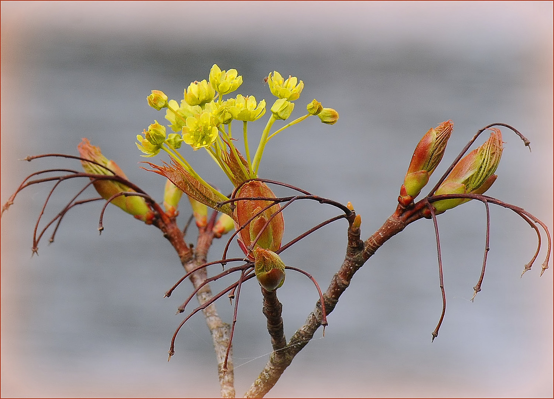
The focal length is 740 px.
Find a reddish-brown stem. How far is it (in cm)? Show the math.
Position in the image: (440, 272)
Opposite edges: (430, 203), (434, 340)
Apparent span = sqrt((434 - 430)^2 + (340 - 203)^2) = 137 px
True span: about 3.0 cm
Distance from the camera = focal length * true span / apparent span = 740 * 3.0 / 137 = 16.2 cm
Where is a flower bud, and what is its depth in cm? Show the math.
Position in the image: (471, 173)
Opposite edges: (437, 212), (501, 134)
Apparent span = sqrt((501 - 437)^2 + (212 - 134)^2) = 101 px
True span: about 2.4 cm
Distance from the camera = focal length * true span / apparent span = 740 * 2.4 / 101 = 17.6 cm
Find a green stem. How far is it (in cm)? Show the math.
Position in the image: (190, 169)
Opposite edges: (165, 144), (226, 200)
Apparent span = sqrt((226 - 165)^2 + (200 - 144)^2) = 83 px
True span: about 2.0 cm
Distance from the camera = focal length * true span / apparent span = 740 * 2.0 / 83 = 17.8 cm
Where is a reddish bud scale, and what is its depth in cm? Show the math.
Position in the image: (255, 210)
Opposite edges: (249, 181), (266, 249)
Apparent span = sqrt((266 - 249)^2 + (249 - 181)^2) = 70 px
True span: about 1.6 cm
Distance from the camera = focal length * true span / apparent span = 740 * 1.6 / 70 = 16.9 cm
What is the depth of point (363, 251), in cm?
17.8
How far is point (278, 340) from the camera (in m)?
0.181
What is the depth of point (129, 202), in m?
0.219
